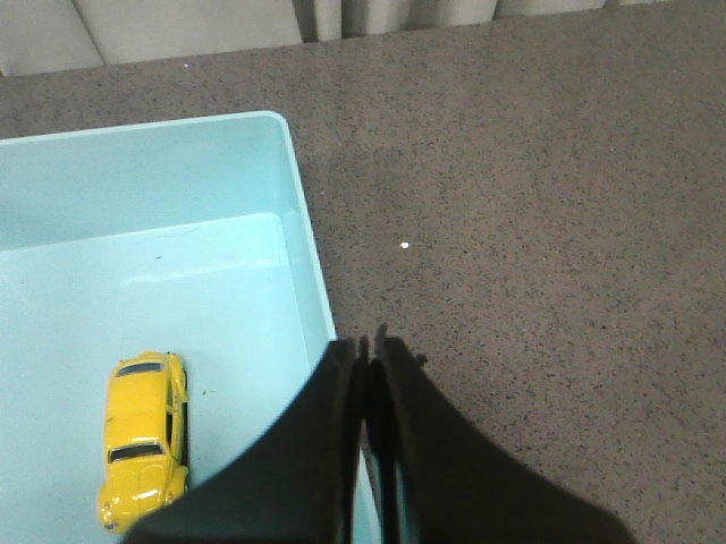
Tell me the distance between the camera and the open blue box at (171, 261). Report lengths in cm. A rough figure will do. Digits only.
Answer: 42
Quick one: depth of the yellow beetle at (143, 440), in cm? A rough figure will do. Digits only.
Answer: 31
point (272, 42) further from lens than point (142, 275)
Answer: Yes
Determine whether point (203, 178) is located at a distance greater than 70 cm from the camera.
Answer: No
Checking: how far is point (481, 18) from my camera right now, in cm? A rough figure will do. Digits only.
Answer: 61
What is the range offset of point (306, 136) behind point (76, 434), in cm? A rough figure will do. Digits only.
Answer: 15
